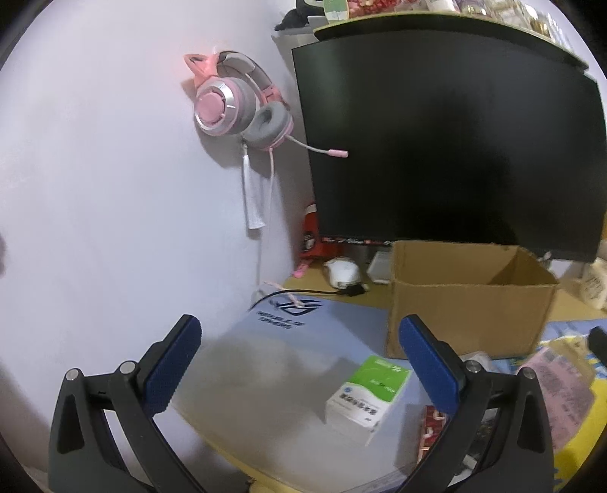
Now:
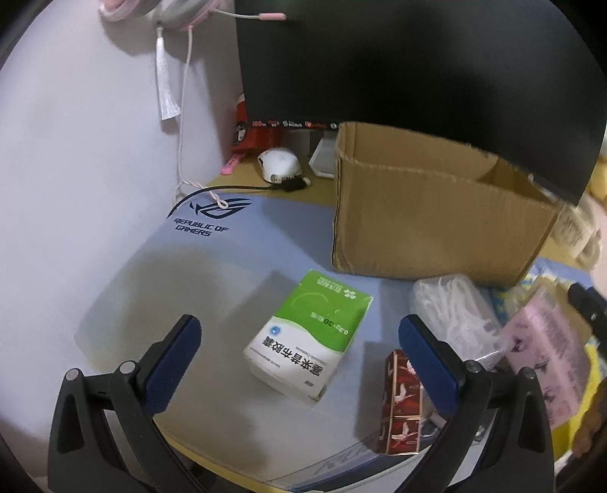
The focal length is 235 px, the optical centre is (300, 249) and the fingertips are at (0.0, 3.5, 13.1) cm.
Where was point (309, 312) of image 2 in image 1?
[369, 379]
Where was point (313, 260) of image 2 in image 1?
[371, 350]
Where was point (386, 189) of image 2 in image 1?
[421, 301]
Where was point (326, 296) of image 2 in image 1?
[381, 369]
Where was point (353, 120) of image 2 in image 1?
[403, 237]
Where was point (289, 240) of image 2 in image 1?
[353, 335]
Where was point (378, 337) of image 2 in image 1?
[416, 401]
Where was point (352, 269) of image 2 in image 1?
[400, 355]
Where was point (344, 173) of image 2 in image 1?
[395, 291]
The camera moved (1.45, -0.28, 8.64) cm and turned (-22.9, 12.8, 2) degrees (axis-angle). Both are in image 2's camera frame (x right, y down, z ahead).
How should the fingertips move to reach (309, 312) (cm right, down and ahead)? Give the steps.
Same point in image 1: (369, 379)
Lens distortion: too large to triangulate
Estimated depth ≈ 13.2 cm
Right of the camera = (x − centre x) × depth / focal length = (309 − 300) × 13.2 / 235 = 0.5 cm
Down from the camera = (y − centre y) × depth / focal length = (312 − 249) × 13.2 / 235 = 3.5 cm
Offset = (right, down, depth) − fingertips = (0.5, 3.5, 13.2) − (0.0, 3.5, 13.1) = (0.5, 0.0, 0.1) cm
Would the fingertips close on that exact spot? yes
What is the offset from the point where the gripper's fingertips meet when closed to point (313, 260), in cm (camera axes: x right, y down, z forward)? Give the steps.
Same point in image 1: (371, 350)
Lens distortion: too large to triangulate
Estimated depth ≈ 22.8 cm
Right of the camera = (x − centre x) × depth / focal length = (313 − 300) × 22.8 / 235 = 1.3 cm
Down from the camera = (y − centre y) × depth / focal length = (260 − 249) × 22.8 / 235 = 1.1 cm
Offset = (right, down, depth) − fingertips = (1.3, 1.1, 22.8) − (0.0, 3.5, 13.1) = (1.3, -2.4, 9.7) cm
Would the fingertips close on that exact spot? no
